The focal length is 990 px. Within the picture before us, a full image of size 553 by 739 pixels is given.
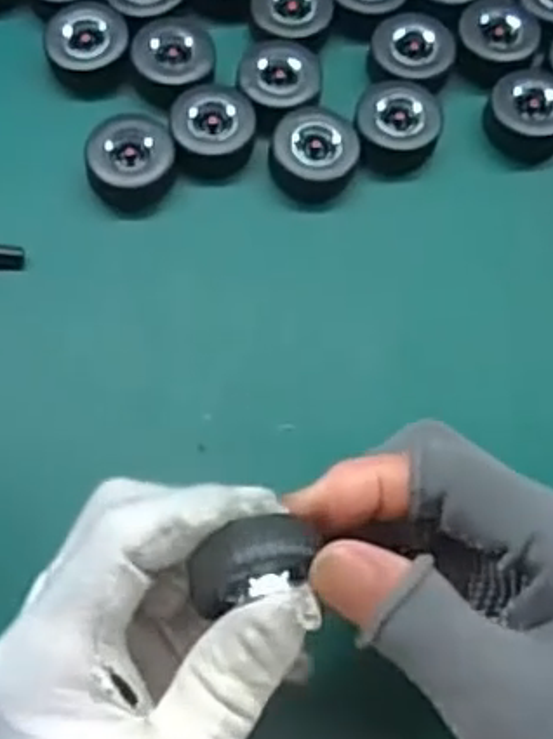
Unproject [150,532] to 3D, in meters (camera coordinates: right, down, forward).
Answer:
(-0.034, 0.044, 0.265)

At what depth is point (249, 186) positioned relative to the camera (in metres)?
0.43

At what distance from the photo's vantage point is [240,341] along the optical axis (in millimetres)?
409

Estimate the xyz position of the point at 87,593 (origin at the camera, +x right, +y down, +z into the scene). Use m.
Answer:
(-0.050, 0.059, 0.262)

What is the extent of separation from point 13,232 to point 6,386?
66mm

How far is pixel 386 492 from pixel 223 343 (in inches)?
5.77

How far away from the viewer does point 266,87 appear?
0.43m

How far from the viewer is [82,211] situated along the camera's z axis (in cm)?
42.0

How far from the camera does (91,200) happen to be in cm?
42.3

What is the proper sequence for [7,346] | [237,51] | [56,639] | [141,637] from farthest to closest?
[237,51] → [7,346] → [141,637] → [56,639]

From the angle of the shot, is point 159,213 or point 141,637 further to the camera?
point 159,213

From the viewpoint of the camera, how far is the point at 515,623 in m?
0.28

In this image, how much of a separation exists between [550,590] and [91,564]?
0.12 meters

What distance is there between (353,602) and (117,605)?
0.208 feet

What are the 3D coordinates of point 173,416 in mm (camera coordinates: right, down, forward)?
(-41, 18, 392)

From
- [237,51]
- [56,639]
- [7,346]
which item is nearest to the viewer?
[56,639]

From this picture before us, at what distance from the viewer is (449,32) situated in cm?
44.5

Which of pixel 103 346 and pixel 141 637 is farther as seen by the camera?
pixel 103 346

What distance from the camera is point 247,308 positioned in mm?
415

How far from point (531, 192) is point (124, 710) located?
28.6cm

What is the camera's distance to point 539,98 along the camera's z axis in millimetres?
436

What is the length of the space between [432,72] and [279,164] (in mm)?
83
